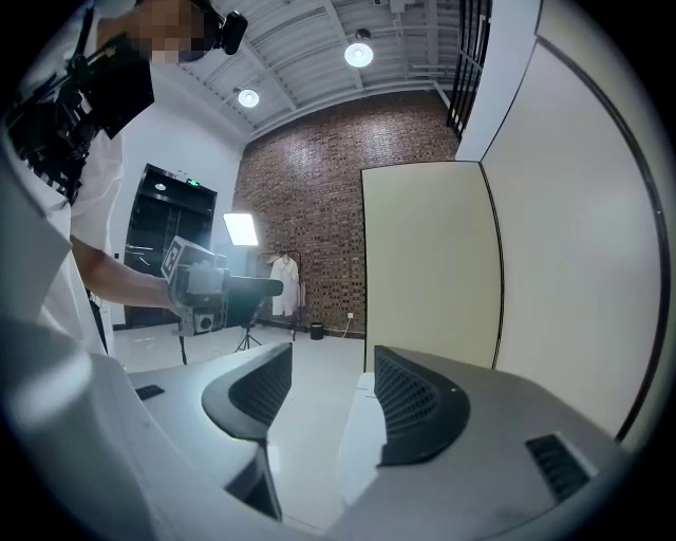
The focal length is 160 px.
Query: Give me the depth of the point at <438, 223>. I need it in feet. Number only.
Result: 2.8
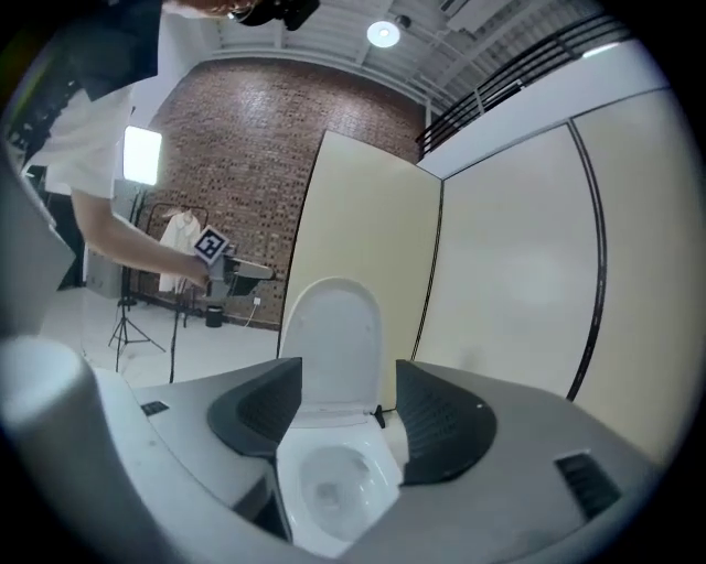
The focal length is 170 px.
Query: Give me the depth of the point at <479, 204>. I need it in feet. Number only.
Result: 2.4
